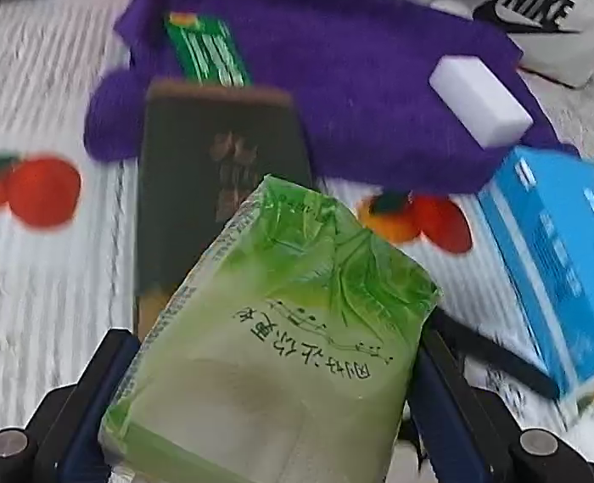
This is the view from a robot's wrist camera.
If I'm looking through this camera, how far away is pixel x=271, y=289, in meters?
about 0.102 meters
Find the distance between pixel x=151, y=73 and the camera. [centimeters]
about 28.7 centimeters
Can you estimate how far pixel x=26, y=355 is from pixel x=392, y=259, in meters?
about 0.176 meters
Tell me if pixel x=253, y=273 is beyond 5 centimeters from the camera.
yes
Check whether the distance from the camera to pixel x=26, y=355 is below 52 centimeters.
yes
